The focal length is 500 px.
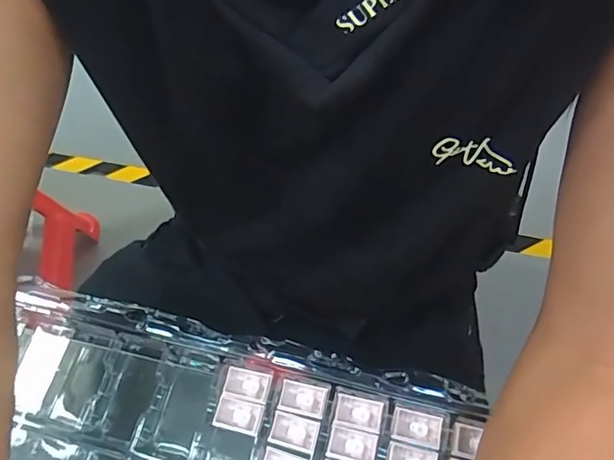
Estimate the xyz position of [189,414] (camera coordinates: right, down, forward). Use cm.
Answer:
(-8.8, 13.9, 37.7)

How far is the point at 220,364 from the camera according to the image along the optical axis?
380 mm

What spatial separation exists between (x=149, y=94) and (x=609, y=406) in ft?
0.903

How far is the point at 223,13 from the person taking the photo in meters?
0.221

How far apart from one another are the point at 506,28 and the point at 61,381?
387 mm

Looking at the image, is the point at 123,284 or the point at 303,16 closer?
the point at 303,16

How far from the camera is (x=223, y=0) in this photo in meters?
0.215

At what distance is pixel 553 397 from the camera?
259 mm

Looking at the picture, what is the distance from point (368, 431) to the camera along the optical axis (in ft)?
1.189

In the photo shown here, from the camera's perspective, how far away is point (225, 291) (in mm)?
527

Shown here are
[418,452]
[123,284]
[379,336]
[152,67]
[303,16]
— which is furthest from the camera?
[123,284]

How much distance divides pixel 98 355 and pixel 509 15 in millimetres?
373

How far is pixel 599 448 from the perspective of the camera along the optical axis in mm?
236

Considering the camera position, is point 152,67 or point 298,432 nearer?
point 152,67

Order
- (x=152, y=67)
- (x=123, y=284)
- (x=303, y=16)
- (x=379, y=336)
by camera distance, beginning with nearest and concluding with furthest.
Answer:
(x=303, y=16) < (x=152, y=67) < (x=379, y=336) < (x=123, y=284)

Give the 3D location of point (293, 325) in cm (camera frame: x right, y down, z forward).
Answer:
(-1.4, 9.7, 50.7)

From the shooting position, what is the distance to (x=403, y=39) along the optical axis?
211 mm

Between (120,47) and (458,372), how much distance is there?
1.429 ft

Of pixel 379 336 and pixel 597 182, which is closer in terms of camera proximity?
pixel 597 182

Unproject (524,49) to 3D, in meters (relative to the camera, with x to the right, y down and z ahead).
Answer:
(0.088, -0.073, 0.203)

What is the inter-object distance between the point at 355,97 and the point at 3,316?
23.0 centimetres

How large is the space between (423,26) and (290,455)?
29.4 cm

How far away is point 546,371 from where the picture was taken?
269 millimetres
